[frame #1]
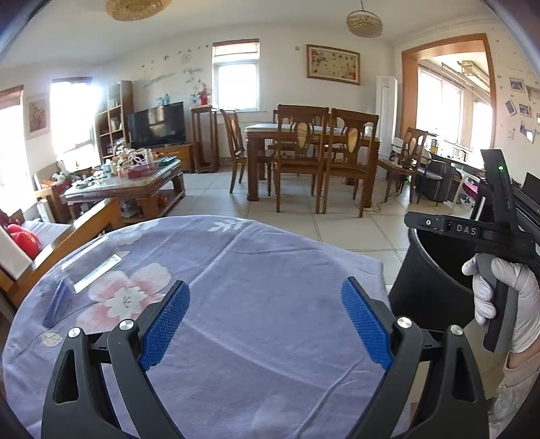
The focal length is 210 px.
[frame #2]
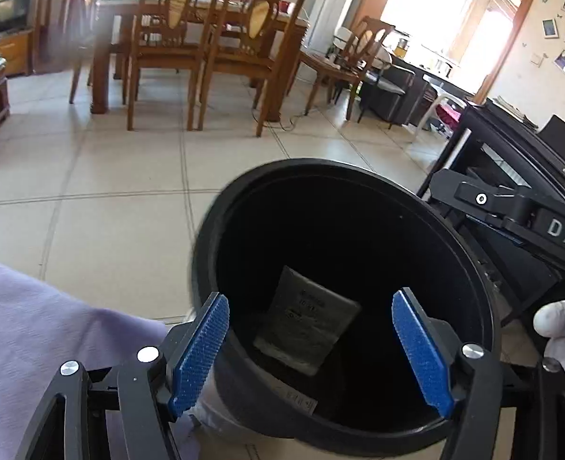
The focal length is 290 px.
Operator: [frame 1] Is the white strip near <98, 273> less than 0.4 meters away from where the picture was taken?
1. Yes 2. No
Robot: 1
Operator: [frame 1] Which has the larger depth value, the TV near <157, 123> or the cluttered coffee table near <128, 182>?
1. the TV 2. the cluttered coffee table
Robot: 1
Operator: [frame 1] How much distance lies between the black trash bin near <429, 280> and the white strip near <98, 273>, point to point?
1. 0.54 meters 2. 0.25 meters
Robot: 1
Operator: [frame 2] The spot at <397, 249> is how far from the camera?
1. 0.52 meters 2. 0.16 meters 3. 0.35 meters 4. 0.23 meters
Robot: 3
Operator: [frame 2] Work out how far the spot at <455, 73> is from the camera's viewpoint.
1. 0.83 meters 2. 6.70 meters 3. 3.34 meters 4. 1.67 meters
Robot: 3
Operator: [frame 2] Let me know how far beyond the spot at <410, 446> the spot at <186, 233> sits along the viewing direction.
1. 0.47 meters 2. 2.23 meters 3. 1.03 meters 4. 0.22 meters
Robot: 3
